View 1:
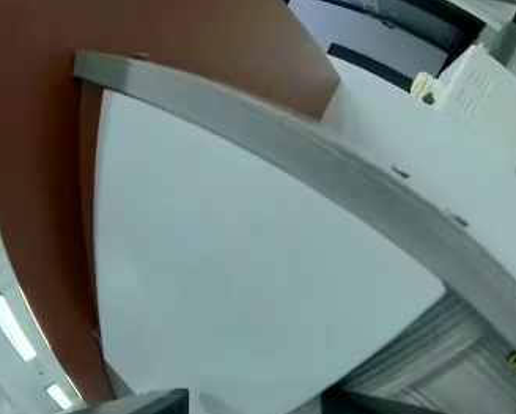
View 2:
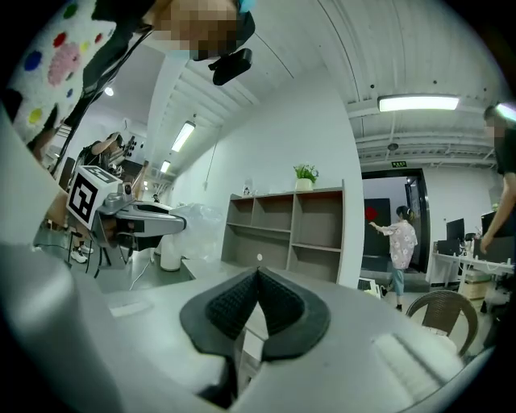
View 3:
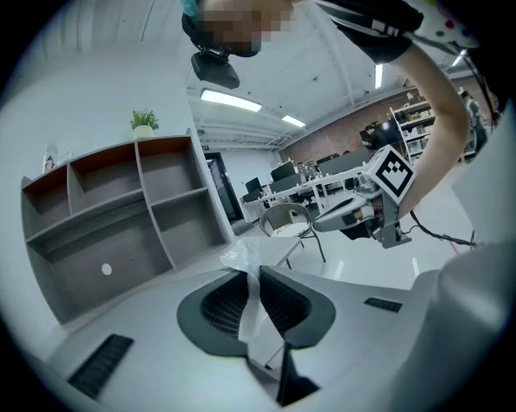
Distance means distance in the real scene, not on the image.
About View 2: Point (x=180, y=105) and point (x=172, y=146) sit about 98.7 cm from each other.
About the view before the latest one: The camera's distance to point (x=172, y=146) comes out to 230.5 cm.
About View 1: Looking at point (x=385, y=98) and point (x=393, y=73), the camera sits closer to point (x=385, y=98).
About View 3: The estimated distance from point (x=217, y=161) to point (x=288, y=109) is 273.1 cm.
